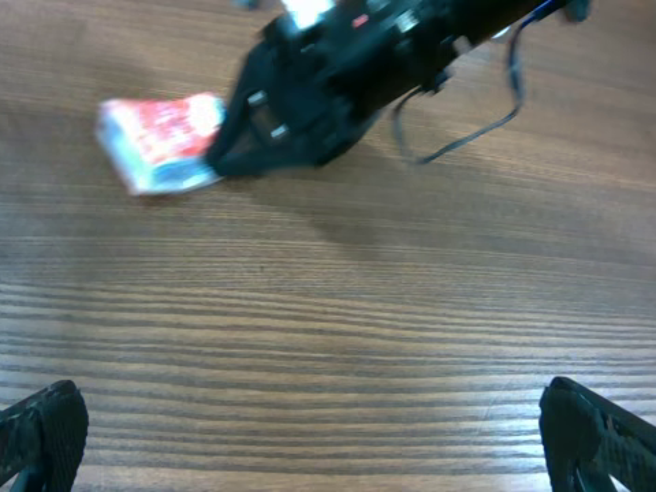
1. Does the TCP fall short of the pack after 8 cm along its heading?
Yes
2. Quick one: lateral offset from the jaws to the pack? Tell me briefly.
Best guess: 9 cm to the left.
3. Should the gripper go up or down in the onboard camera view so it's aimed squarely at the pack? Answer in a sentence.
Nudge it up.
